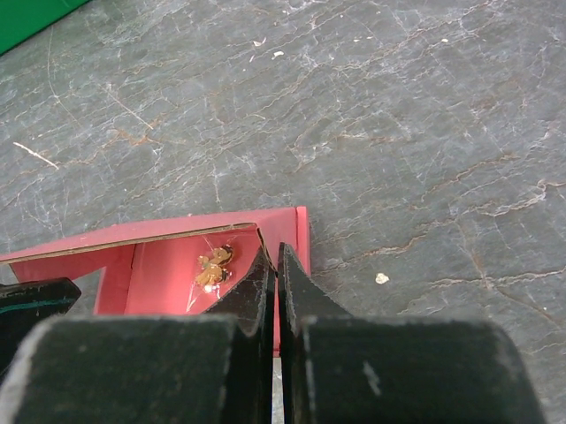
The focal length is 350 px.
(1) From where this photo was taken, how far away is pixel (264, 319)? Round it.
Solution: 8 cm.
(2) Farther one, pixel (501, 104) or pixel (87, 182)?
Solution: Pixel (87, 182).
(3) What is the depth value of pixel (393, 405)? Round it.
Solution: 3 cm.
(4) Give the depth of pixel (208, 240) relative to the camera. Round it.
Solution: 22 cm.
(5) What's the camera depth reading for pixel (347, 175)? Round it.
Solution: 23 cm.
(6) Find out if pixel (479, 216) is farther than 10 cm from the camera
(Y/N)
Solution: Y.
